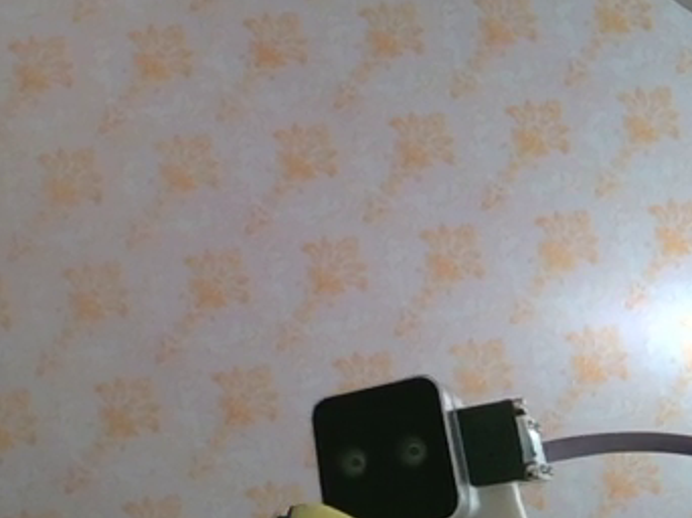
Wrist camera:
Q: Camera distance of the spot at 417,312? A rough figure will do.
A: 0.64 m
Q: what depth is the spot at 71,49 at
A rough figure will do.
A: 0.62 m
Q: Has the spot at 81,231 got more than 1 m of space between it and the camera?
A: No
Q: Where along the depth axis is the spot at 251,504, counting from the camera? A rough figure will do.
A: 0.61 m
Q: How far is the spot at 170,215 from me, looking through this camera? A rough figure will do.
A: 0.62 m
